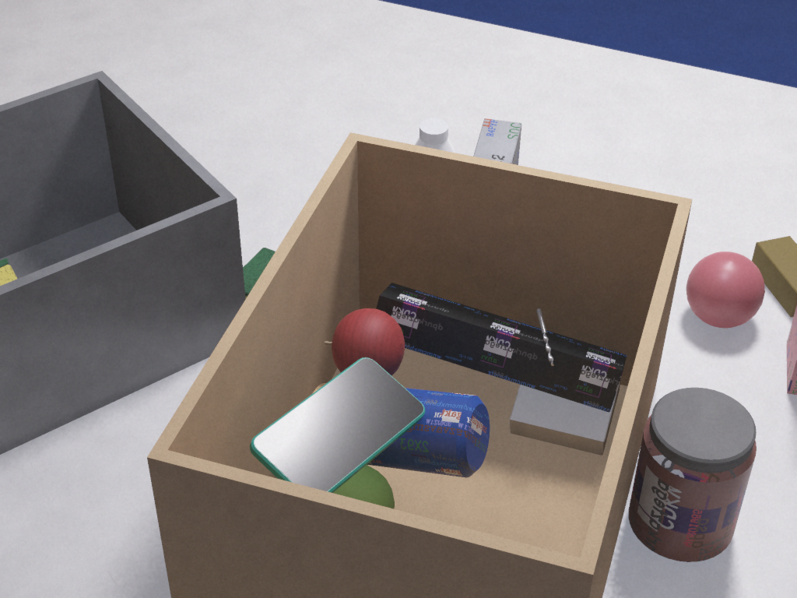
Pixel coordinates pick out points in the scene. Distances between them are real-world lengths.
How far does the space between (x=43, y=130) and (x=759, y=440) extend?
0.747 m

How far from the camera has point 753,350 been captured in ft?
4.195

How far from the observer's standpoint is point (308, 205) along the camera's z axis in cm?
108.4

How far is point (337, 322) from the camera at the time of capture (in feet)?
3.993

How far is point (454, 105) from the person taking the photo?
159.5cm

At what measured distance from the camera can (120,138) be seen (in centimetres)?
133.1

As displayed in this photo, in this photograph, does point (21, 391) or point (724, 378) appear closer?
point (21, 391)

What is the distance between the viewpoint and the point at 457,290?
1.227 metres

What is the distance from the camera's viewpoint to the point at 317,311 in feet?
3.762

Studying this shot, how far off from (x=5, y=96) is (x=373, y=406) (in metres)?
0.808

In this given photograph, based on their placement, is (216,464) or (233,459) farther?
(233,459)

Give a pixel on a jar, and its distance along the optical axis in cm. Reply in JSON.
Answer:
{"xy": [692, 474], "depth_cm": 101.8}

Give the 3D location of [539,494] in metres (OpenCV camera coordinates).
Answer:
(0.121, 0.168, 1.137)

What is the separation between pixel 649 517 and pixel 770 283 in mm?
373

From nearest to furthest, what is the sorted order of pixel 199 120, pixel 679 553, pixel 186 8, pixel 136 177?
pixel 679 553 < pixel 136 177 < pixel 199 120 < pixel 186 8

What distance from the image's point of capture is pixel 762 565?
1087 mm

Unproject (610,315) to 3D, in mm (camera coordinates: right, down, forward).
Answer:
(190, 15, 1189)

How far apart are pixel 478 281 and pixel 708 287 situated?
8.92 inches
